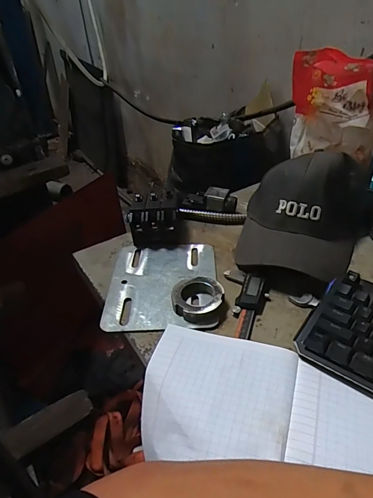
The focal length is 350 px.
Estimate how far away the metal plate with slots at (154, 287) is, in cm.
49.5
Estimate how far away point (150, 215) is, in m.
0.541
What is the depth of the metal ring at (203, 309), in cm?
44.9
